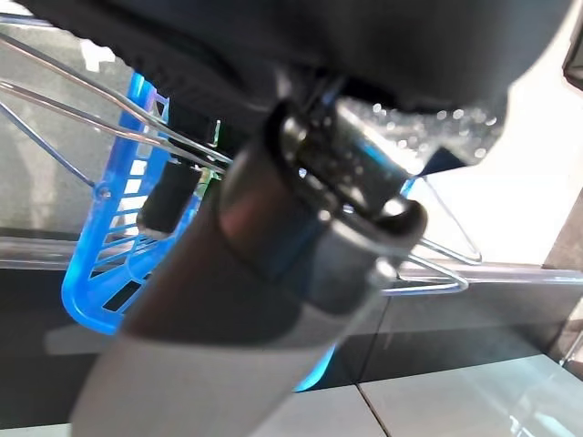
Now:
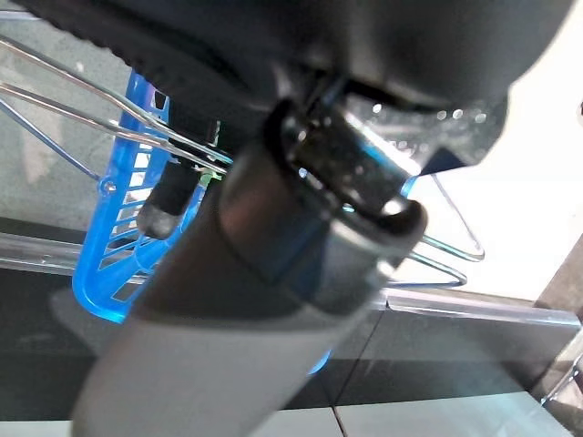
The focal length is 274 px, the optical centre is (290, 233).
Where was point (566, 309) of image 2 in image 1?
[572, 268]
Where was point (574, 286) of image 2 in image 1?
[578, 244]
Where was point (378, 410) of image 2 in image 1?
[400, 384]
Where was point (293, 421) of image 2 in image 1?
[320, 401]
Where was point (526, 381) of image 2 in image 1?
[541, 344]
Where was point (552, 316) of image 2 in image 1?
[560, 276]
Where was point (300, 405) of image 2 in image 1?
[321, 385]
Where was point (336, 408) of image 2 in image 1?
[360, 385]
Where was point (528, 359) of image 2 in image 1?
[541, 321]
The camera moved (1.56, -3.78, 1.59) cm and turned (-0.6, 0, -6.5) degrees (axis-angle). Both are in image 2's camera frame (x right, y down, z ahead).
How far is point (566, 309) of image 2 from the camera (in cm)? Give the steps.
In image 1: (572, 268)
Lens distortion: too large to triangulate
Depth by eye ≈ 94.9 cm
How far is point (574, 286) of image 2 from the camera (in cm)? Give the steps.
In image 1: (578, 244)
Lens distortion: too large to triangulate
Depth by eye ≈ 94.1 cm
